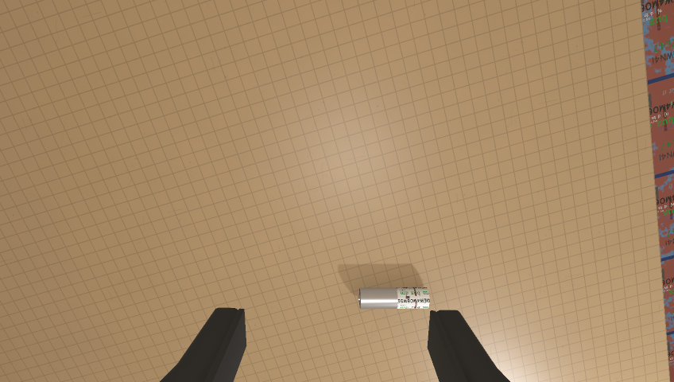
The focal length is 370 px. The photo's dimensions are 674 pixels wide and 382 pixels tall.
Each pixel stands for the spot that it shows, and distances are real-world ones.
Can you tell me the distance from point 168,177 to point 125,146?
4.8 centimetres

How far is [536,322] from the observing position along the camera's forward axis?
410mm

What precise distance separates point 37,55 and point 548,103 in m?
0.47

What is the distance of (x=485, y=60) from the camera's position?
0.34 m

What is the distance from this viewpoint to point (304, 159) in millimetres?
360

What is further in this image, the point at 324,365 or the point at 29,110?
the point at 324,365

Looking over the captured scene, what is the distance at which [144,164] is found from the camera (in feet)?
1.18

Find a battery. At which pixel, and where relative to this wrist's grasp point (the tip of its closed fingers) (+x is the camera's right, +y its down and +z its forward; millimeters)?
[393, 298], offset (57, 58, 241)

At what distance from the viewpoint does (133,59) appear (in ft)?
1.10

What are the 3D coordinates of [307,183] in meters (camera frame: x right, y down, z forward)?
(-0.029, -0.007, 0.366)

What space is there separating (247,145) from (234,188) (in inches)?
1.77

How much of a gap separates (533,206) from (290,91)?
10.42 inches

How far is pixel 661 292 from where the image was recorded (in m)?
0.40

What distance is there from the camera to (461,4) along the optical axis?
12.89 inches

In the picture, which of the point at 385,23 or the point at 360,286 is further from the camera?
the point at 360,286

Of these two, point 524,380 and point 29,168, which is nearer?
point 29,168

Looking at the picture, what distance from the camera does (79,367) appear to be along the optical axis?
0.41 meters

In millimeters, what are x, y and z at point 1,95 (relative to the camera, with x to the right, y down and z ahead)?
(-306, -87, 341)
